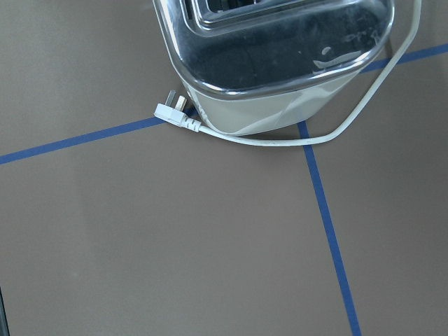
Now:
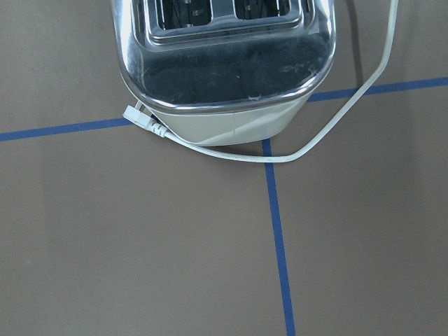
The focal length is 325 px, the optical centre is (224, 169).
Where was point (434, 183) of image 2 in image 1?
out of view
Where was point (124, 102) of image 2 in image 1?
[152, 101]
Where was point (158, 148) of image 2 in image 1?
[192, 143]
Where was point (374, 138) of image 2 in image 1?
[411, 108]
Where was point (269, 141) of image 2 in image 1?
[304, 123]
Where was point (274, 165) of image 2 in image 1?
[312, 147]
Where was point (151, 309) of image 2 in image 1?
[206, 307]
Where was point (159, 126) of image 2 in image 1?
[192, 121]
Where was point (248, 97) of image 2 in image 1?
[313, 72]
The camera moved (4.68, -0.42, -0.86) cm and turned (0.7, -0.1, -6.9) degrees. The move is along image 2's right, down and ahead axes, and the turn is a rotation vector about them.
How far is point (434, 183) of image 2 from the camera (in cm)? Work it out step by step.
Same point in image 1: out of view, so can't triangulate
Depth ≈ 38.2 cm
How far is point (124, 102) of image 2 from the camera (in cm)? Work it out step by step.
Same point in image 1: (152, 101)
Lens distortion: small
Corrected for the turn = (152, 101) rotated by (-0.7, 0.1, 6.9) degrees = (161, 97)
Parallax in x = 161 - 124 = 37 px
Pixels from centre = 161 - 224 = -63 px
Depth = (focal length * move right - pixels from centre * move ahead) / parallax = (325 * 4.68 - (-63) * (-0.86)) / 37 = (1521 - 54.18) / 37 = 1466.82 / 37 = 39.6 cm
